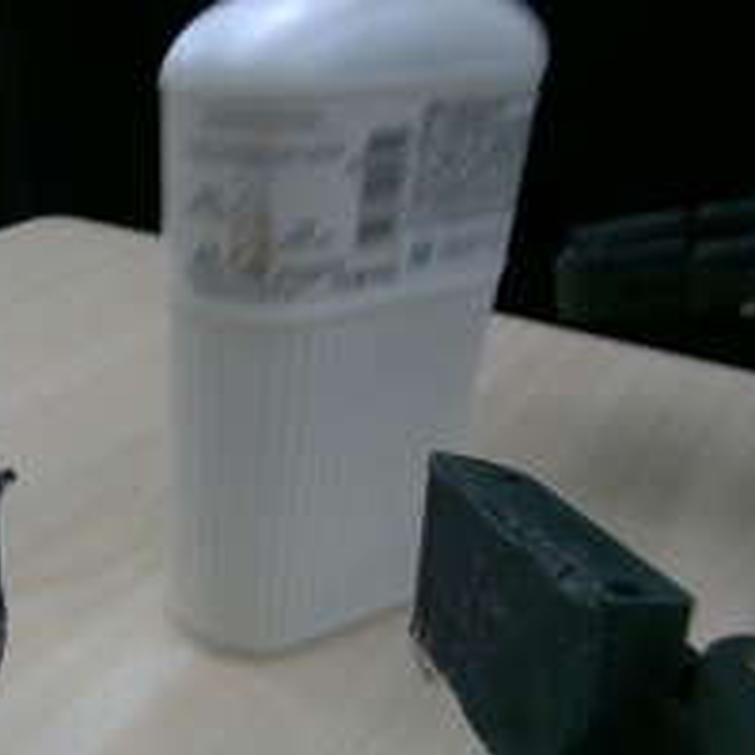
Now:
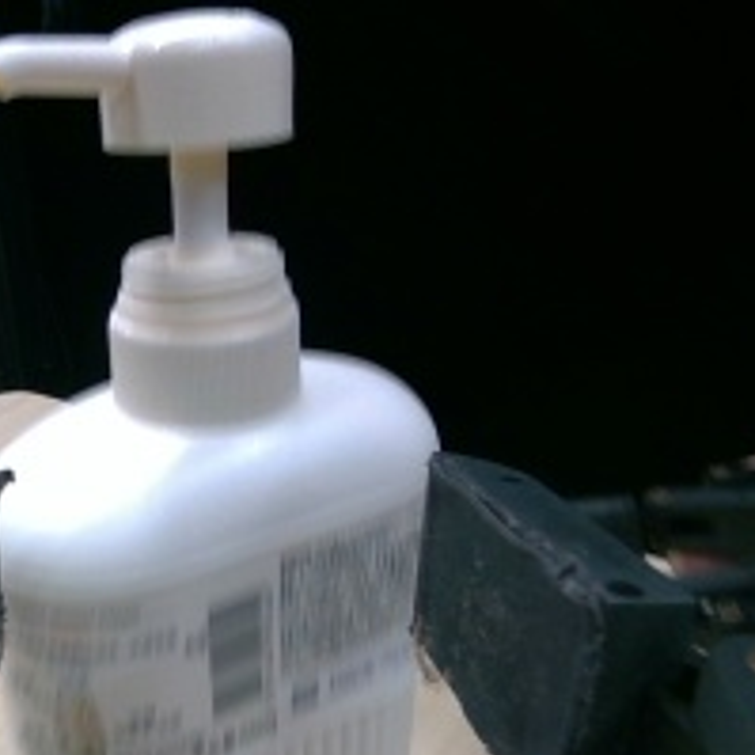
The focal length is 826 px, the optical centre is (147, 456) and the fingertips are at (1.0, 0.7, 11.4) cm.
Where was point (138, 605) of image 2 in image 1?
[322, 109]
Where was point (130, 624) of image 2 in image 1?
[313, 127]
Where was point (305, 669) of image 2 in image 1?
[426, 225]
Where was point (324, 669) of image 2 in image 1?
[439, 230]
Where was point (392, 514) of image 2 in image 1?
[509, 93]
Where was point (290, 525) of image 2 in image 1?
[435, 71]
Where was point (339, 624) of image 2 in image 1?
[456, 189]
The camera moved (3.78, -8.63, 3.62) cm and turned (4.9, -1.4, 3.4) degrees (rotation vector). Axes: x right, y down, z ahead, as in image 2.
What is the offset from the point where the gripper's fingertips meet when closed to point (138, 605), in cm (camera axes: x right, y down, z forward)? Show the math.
Same point in image 1: (322, 109)
Lens distortion: small
Corrected for the turn = (322, 109) rotated by (-4.9, 1.4, -3.4) degrees = (319, 178)
Disparity in y = 178 - 605 = -427 px
Pixels from centre = 178 - 456 = -278 px
Depth = (focal length * move down - pixels from centre * move ahead) / disparity = (826 * (-8.63) - (-278) * 3.62) / (-427) = (-7128.38 - (-1006.36)) / (-427) = -6122.02 / (-427) = 14.3 cm
Right of the camera = (x - centre x) * depth / focal length = (138 - 147) * 14.3 / 826 = -0.2 cm
Down from the camera = (y - centre y) * depth / focal length = (605 - 456) * 14.3 / 826 = 2.6 cm
Offset = (right, down, depth) - fingertips = (-0.2, 2.6, 14.3) - (1.0, 0.7, 11.4) = (-1.2, 1.9, 2.9) cm
Between the fingers? no
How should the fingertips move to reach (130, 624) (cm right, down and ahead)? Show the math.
Same point in image 1: (313, 127)
Lens distortion: small
Corrected for the turn = (313, 127) rotated by (-4.9, 1.4, -3.4) degrees = (311, 195)
Disparity in y = 195 - 624 = -429 px
Pixels from centre = 195 - 456 = -261 px
Depth = (focal length * move down - pixels from centre * move ahead) / disparity = (826 * (-8.63) - (-261) * 3.62) / (-429) = (-7128.38 - (-944.82)) / (-429) = -6183.56 / (-429) = 14.4 cm
Right of the camera = (x - centre x) * depth / focal length = (130 - 147) * 14.4 / 826 = -0.3 cm
Down from the camera = (y - centre y) * depth / focal length = (624 - 456) * 14.4 / 826 = 2.9 cm
Offset = (right, down, depth) - fingertips = (-0.3, 2.9, 14.4) - (1.0, 0.7, 11.4) = (-1.3, 2.2, 3.0) cm
Between the fingers? no
